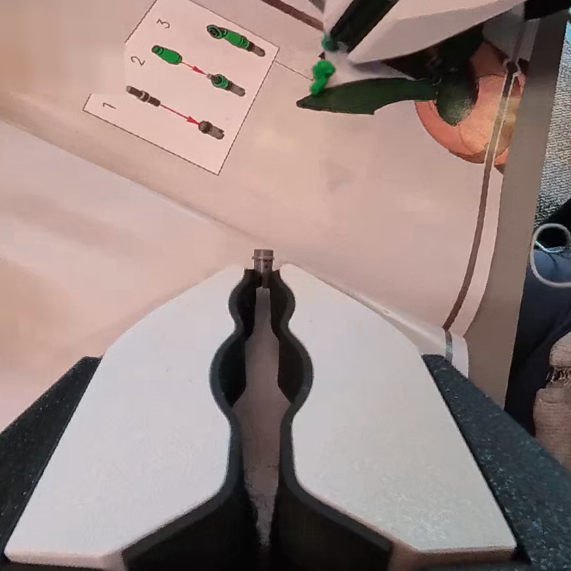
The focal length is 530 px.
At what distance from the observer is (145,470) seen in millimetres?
72

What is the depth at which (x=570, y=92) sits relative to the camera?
129.6 centimetres

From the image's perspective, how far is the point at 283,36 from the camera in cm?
18.3

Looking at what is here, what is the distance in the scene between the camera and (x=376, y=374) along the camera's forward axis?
3.58 inches

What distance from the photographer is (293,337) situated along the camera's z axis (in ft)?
0.33

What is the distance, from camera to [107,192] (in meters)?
0.15

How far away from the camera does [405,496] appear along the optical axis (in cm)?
7.0

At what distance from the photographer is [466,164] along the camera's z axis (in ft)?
0.62
